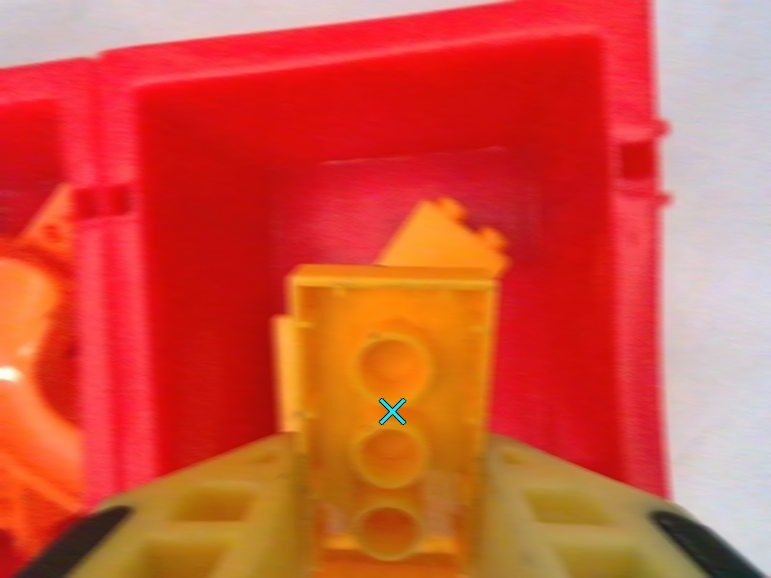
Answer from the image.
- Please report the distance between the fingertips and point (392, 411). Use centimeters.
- 1.8 centimetres.
